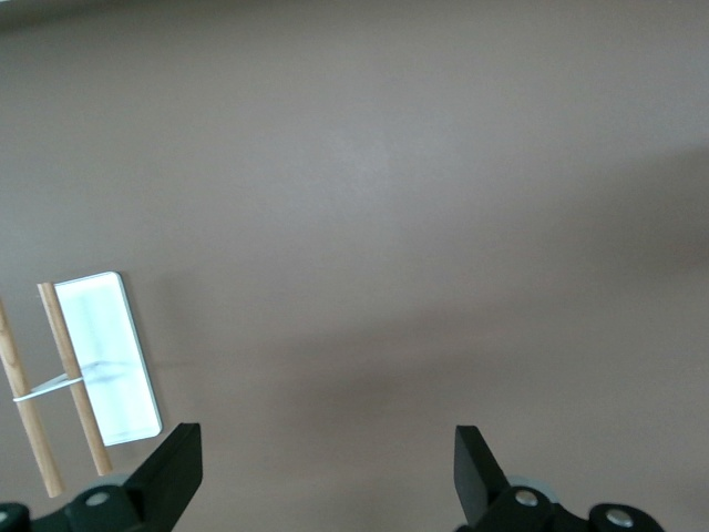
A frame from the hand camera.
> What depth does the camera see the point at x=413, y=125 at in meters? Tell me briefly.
About 0.55 metres from the camera.
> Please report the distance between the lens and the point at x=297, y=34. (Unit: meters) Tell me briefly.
That's 0.55 metres.
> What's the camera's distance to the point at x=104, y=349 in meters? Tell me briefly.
The depth is 0.60 metres.
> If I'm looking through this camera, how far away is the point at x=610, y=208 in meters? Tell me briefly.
Around 0.55 metres.
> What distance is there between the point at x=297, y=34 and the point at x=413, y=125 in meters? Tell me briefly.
Best guess: 0.19 metres.
